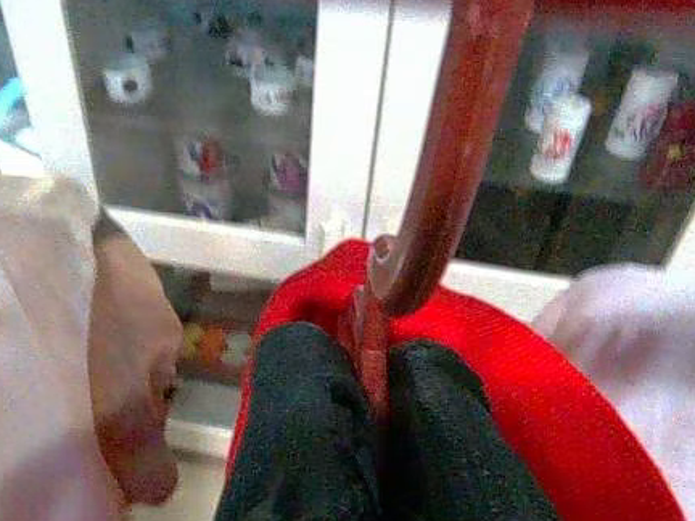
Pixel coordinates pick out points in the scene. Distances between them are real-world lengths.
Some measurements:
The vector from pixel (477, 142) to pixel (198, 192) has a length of 790 mm.
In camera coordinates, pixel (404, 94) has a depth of 654 mm.
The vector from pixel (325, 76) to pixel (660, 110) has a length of 344 mm.
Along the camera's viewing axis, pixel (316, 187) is 721 mm out.
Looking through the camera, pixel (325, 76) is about 658 mm away.
